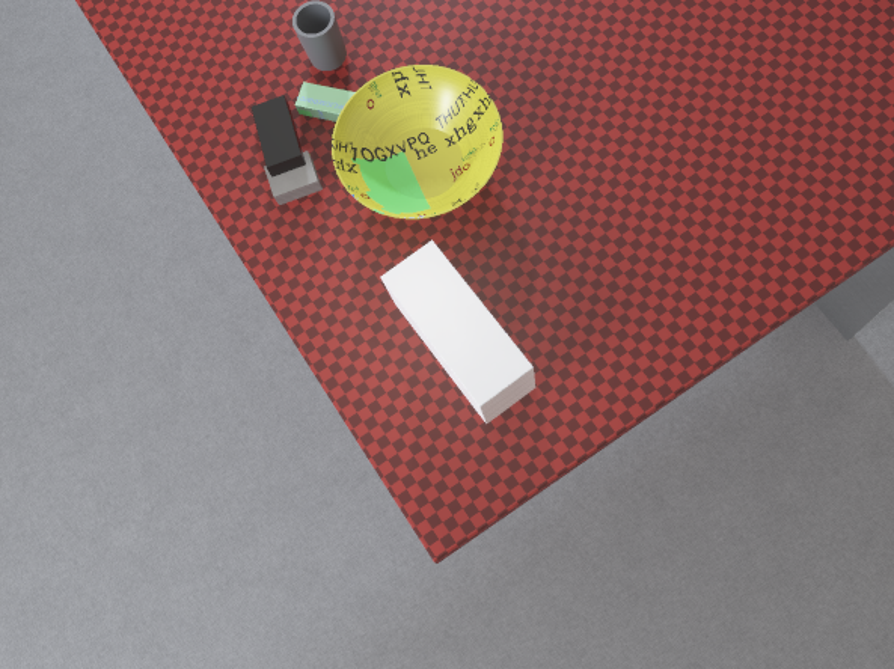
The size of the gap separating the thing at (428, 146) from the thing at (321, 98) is 0.03 m.
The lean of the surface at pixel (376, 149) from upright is 49°.
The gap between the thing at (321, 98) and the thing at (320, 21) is 0.03 m.
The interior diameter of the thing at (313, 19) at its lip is 0.04 m.
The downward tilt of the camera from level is 71°.
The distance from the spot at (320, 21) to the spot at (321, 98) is 0.10 m.
